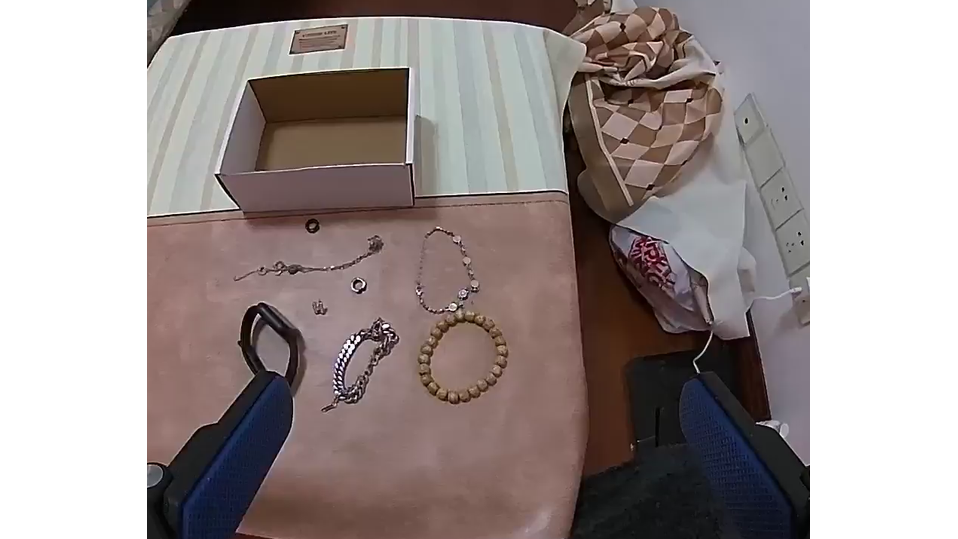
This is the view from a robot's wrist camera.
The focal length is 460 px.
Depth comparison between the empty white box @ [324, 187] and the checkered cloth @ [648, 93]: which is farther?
checkered cloth
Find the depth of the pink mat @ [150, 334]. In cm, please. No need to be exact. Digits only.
37
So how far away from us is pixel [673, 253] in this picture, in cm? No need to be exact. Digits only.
72
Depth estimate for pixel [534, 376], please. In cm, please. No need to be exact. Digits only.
38
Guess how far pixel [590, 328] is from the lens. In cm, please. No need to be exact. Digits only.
86
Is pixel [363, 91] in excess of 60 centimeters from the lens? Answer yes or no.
No.
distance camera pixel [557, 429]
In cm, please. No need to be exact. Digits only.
37
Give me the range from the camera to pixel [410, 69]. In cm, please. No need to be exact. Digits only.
41
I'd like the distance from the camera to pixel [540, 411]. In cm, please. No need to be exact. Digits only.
37
